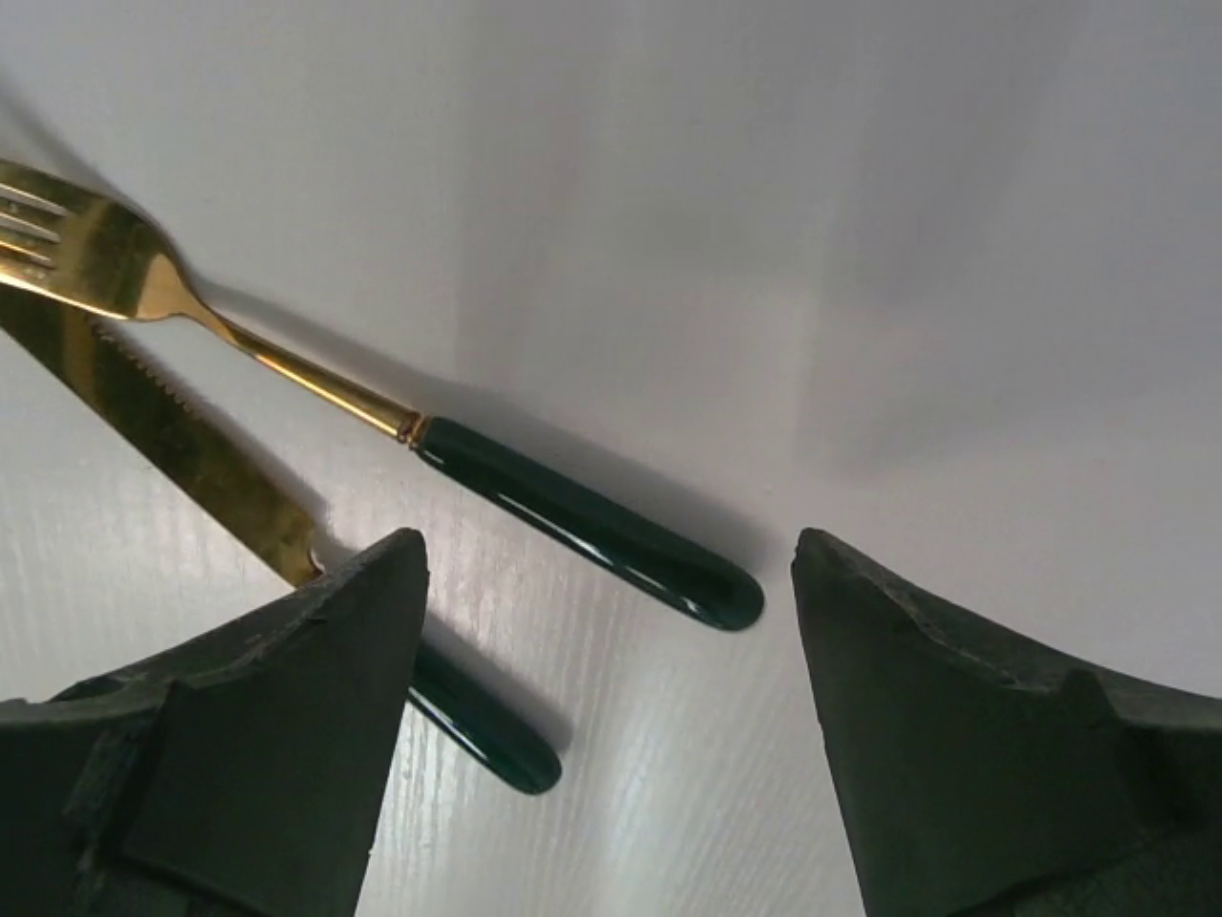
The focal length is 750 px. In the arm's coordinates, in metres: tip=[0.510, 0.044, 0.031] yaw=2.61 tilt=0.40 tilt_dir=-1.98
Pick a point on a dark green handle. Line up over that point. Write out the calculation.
Dark green handle: pixel (642, 553)
Going straight down, the gripper lands at: (610, 516)
Gap right in the image ≈ 0.007 m
Gap up in the image ≈ -0.008 m
Image right, in the arm's axes = (cos(yaw), sin(yaw)) = (cos(2.61), sin(2.61)) = (-0.862, 0.507)
Image up, in the arm's axes = (-sin(yaw), cos(yaw)) = (-0.507, -0.862)
Move = gap right × image right + gap up × image up = 0.007 × (-0.862, 0.507) + (-0.008) × (-0.507, -0.862) = (-0.002, 0.010) m
Target = tip + move = (0.510, 0.044) + (-0.002, 0.010) = (0.508, 0.054) m
Distance to move = √((-0.002)² + 0.010²) = 0.010 m
Already lined up (within 0.02 m)? 0.010 < 0.02, so yes
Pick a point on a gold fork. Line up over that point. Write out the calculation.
Gold fork: pixel (79, 247)
Going straight down, the gripper lands at: (610, 516)
Gap right in the image ≈ -0.097 m
Gap up in the image ≈ 0.055 m
Image right, in the arm's axes = (cos(yaw), sin(yaw)) = (cos(2.61), sin(2.61)) = (-0.862, 0.507)
Image up, in the arm's axes = (-sin(yaw), cos(yaw)) = (-0.507, -0.862)
Move = gap right × image right + gap up × image up = -0.097 × (-0.862, 0.507) + 0.055 × (-0.507, -0.862) = (0.056, -0.097) m
Target = tip + move = (0.510, 0.044) + (0.056, -0.097) = (0.566, -0.053) m
Distance to move = √(0.056² + (-0.097)²) = 0.112 m
Already lined up (within 0.02 m)? 0.112 ≥ 0.02, so no
